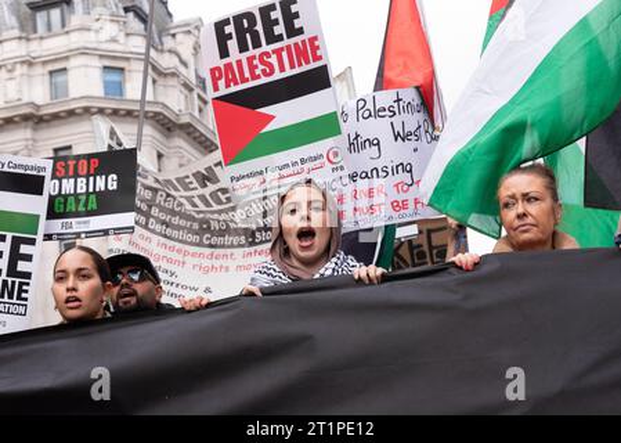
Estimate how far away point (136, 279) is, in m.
4.551
